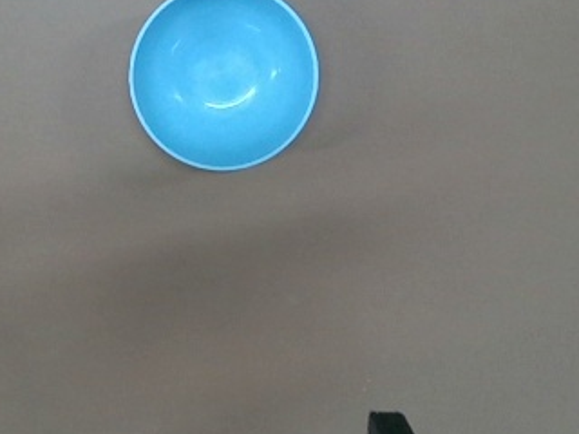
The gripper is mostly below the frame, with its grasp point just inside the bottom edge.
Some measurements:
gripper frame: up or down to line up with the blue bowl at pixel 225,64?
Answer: Move up.
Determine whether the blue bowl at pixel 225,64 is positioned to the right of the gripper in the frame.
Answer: Yep.
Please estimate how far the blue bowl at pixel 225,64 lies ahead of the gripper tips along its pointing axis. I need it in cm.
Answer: Close to 38.6 centimetres.
